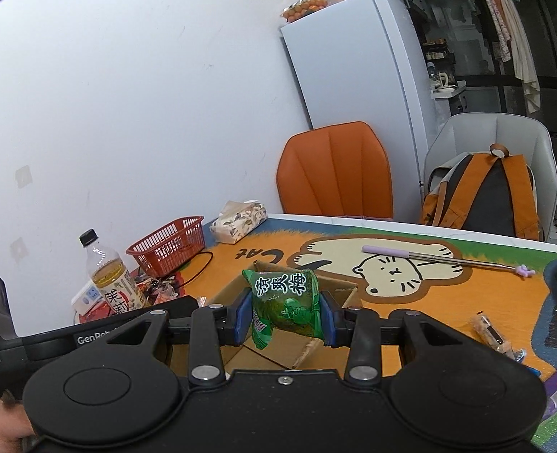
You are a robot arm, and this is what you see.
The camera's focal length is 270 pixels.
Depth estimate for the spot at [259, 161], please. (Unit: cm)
106.2 centimeters.
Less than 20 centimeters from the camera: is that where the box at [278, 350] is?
No.
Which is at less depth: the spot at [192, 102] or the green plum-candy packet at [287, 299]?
The green plum-candy packet at [287, 299].
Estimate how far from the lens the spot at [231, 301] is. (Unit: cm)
32.6 centimeters.
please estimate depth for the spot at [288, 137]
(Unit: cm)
115.6 centimeters.
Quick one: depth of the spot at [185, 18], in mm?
734 millimeters.
